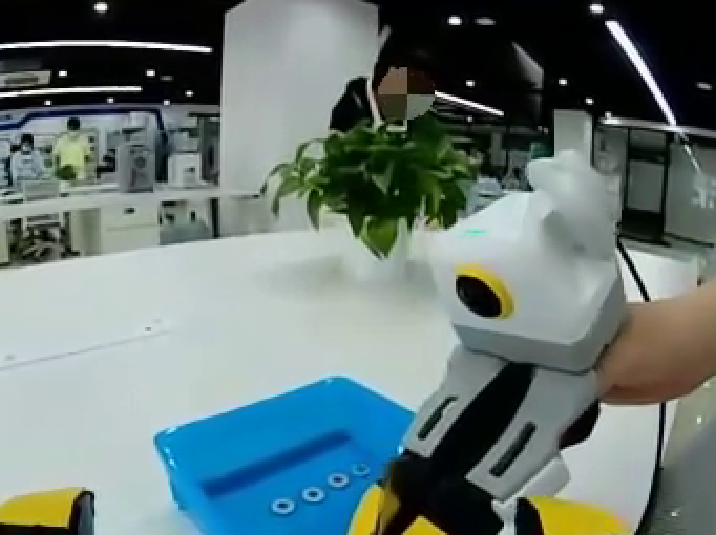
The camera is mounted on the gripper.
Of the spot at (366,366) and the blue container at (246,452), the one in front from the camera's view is the blue container at (246,452).
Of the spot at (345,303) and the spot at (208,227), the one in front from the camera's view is the spot at (345,303).
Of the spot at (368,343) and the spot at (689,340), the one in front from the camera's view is the spot at (689,340).
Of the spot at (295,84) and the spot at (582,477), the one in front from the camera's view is the spot at (582,477).
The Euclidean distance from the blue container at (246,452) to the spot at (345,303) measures 427 mm.
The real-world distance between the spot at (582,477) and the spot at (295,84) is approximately 2929 mm.
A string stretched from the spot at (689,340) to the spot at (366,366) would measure 373 mm.
